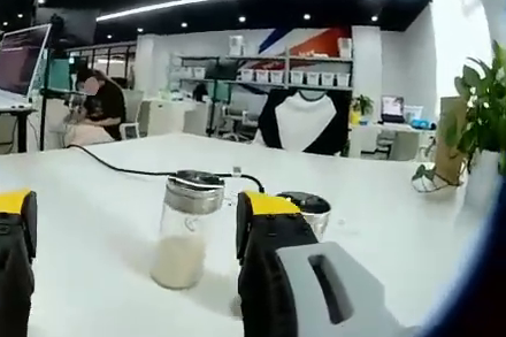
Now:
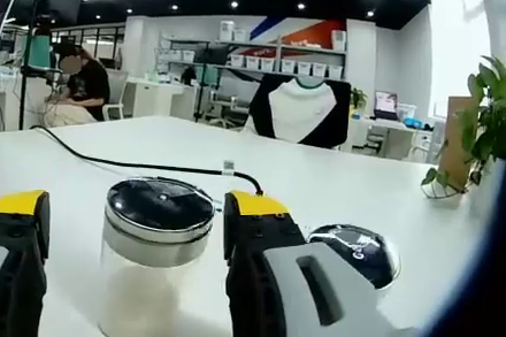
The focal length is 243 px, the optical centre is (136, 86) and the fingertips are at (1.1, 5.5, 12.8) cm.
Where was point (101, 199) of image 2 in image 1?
[137, 201]
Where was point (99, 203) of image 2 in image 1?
[136, 203]
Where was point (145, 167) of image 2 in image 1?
[167, 174]
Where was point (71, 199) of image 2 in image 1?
[117, 202]
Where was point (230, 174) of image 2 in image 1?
[238, 176]
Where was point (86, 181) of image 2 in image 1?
[125, 188]
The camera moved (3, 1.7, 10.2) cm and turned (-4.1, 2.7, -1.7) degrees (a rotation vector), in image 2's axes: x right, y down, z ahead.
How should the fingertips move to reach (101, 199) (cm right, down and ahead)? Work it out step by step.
Same point in image 1: (137, 201)
Lens distortion: too large to triangulate
Estimated depth ≈ 30.8 cm
Right of the camera ≈ -4.8 cm
Down from the camera ≈ 15.7 cm
Offset = (right, down, depth) - fingertips = (-4.8, 15.7, 30.8) - (1.1, 5.5, 12.8) = (-5.9, 10.2, 18.0) cm
Would the fingertips close on that exact spot? no
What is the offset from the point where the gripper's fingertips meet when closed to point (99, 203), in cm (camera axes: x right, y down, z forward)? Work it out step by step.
Same point in image 1: (136, 203)
Lens distortion: too large to triangulate
Estimated depth ≈ 29.8 cm
Right of the camera ≈ -5.0 cm
Down from the camera ≈ 15.8 cm
Offset = (right, down, depth) - fingertips = (-5.0, 15.8, 29.8) - (1.1, 5.5, 12.8) = (-6.1, 10.3, 17.0) cm
Would the fingertips close on that exact spot? no
